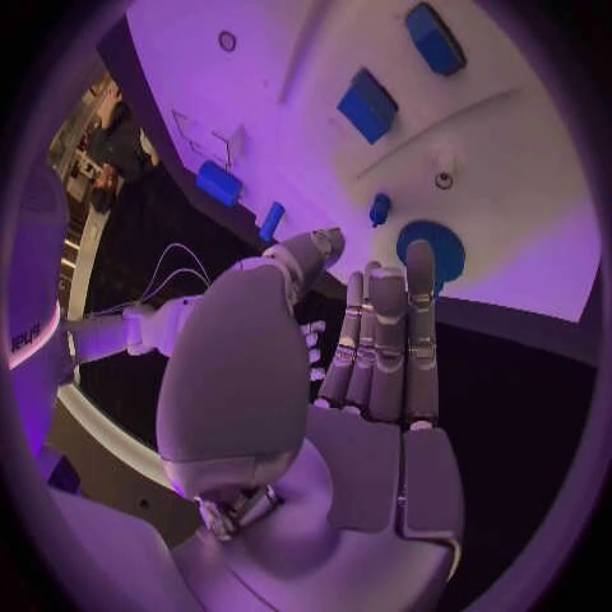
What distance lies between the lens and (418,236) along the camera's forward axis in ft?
0.389

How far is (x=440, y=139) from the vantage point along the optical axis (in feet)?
0.178

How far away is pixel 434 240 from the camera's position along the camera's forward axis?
0.112 metres
